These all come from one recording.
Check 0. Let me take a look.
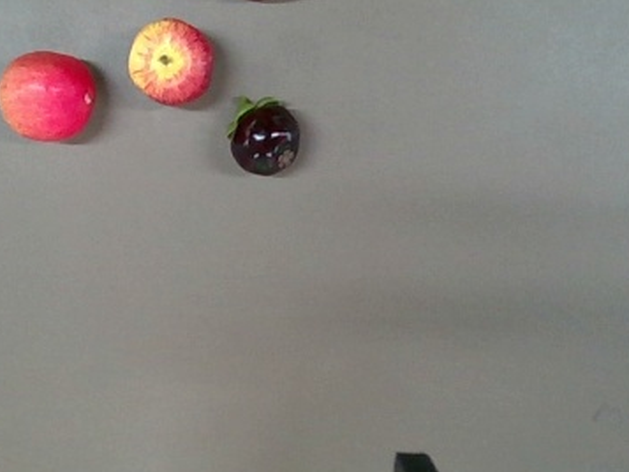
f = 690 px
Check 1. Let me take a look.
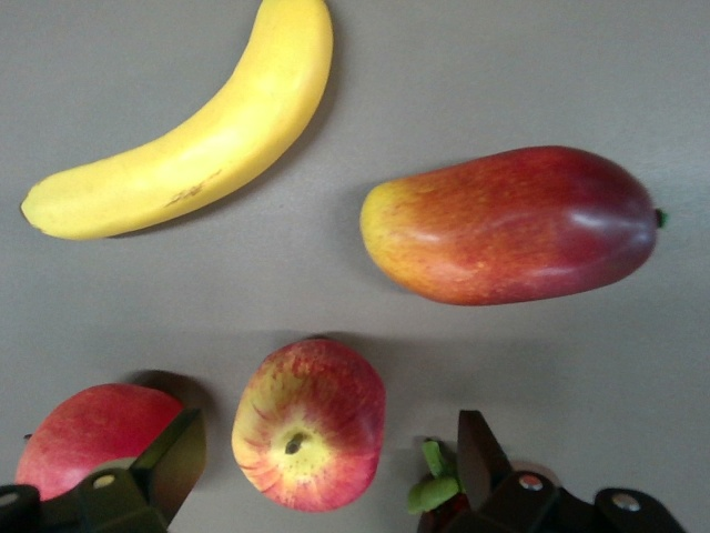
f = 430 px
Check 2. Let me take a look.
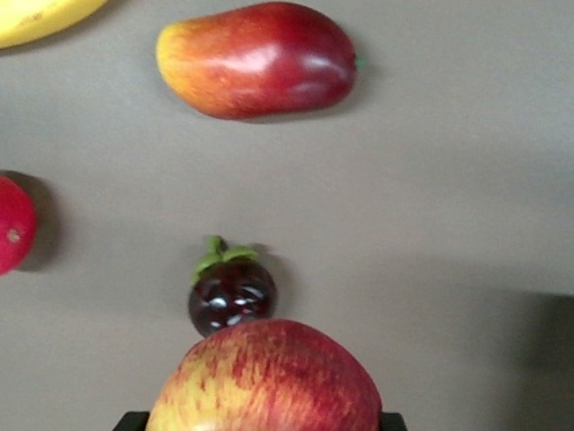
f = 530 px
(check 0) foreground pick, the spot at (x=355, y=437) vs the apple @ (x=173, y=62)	apple @ (x=173, y=62)
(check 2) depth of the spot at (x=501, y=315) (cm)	36.2
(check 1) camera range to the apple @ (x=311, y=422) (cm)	17.8
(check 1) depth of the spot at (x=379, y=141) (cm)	21.8
